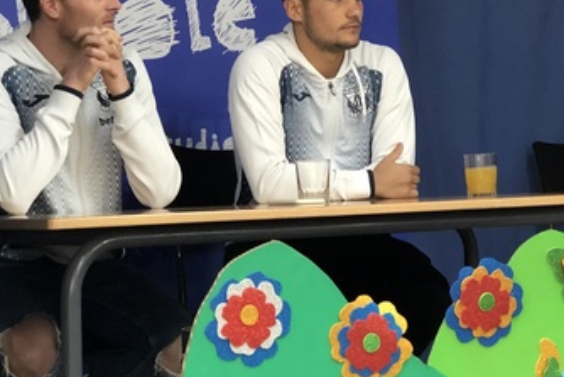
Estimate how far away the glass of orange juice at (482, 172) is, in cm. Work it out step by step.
Endpoints: (480, 153), (480, 197)
Actual span ≈ 9.6 cm
Span in the image = 197 - 153 = 44 px
Focal length ≈ 1540 px
Depth = focal length · actual span / span in the image = 1540 · 9.6 / 44 = 336.0 cm
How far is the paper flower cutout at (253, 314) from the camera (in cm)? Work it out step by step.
Endpoints: (254, 272), (253, 366)
Actual span ≈ 16.2 cm
Span in the image = √((254 - 253)² + (366 - 272)²) = 94 px
Depth = focal length · actual span / span in the image = 1540 · 16.2 / 94 = 265.4 cm
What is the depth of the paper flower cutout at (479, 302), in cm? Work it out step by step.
Endpoints: (485, 259), (485, 346)
Actual span ≈ 16.7 cm
Span in the image = 346 - 259 = 87 px
Depth = focal length · actual span / span in the image = 1540 · 16.7 / 87 = 295.6 cm
